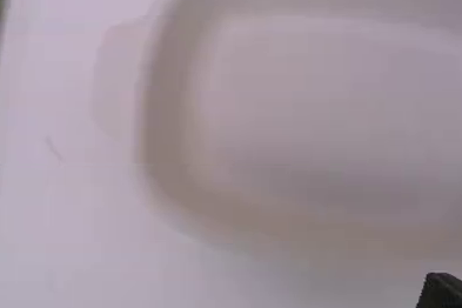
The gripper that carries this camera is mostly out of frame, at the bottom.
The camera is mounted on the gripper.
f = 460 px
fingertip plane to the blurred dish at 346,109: 156 millimeters
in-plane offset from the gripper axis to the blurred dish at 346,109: right: 77 millimeters; down: 23 millimeters
